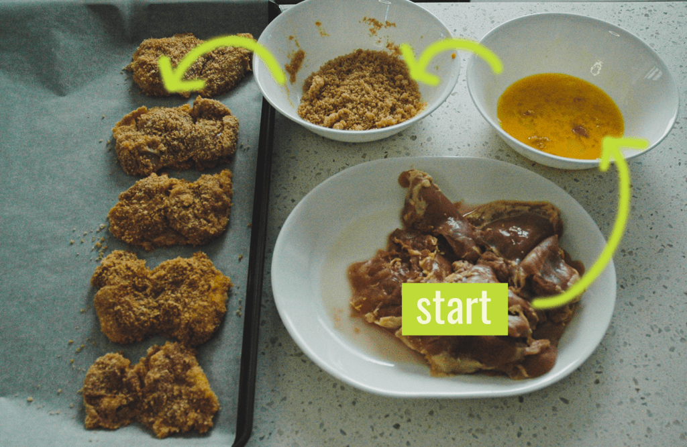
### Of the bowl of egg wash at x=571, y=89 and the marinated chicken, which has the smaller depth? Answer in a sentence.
Comparing how far the bowl of egg wash at x=571, y=89 and the marinated chicken are from the camera, the nearer is the marinated chicken.

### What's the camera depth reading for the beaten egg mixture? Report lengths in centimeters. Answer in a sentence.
The beaten egg mixture is at a depth of 53.8 cm.

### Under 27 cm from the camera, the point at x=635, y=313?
no

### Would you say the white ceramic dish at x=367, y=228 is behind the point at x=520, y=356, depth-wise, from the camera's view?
yes

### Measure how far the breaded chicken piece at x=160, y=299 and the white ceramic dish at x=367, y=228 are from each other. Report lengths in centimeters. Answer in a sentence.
The breaded chicken piece at x=160, y=299 and the white ceramic dish at x=367, y=228 are 19.1 cm apart.

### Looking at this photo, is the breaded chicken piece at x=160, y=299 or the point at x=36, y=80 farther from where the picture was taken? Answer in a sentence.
Between the breaded chicken piece at x=160, y=299 and the point at x=36, y=80, the greater distance from the camera belongs to the point at x=36, y=80.

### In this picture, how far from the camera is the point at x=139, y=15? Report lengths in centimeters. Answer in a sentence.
From where the picture was taken, the point at x=139, y=15 is about 62.0 cm away.

